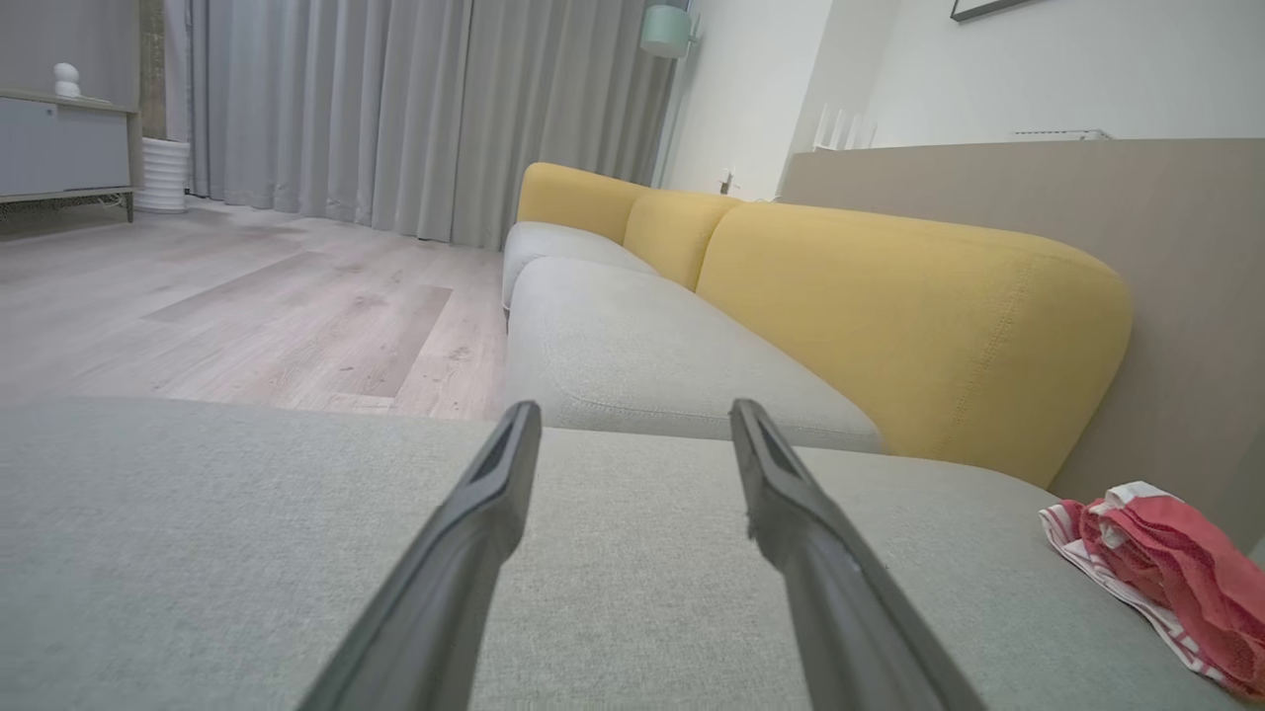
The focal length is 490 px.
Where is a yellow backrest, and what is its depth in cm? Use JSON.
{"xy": [960, 322], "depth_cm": 72.2}
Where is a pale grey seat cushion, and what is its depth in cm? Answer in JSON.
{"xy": [630, 358], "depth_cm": 71.3}
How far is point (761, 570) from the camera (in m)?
0.295
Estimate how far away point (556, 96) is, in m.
3.241
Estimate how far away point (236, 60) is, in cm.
271.2
